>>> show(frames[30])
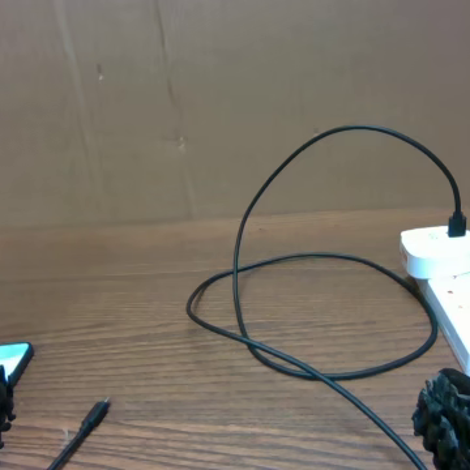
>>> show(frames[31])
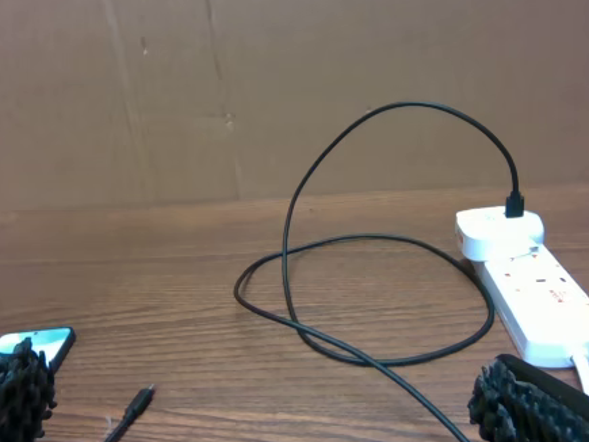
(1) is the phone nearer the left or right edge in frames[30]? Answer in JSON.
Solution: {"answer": "left"}
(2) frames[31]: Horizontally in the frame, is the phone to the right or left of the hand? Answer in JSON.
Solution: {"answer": "left"}
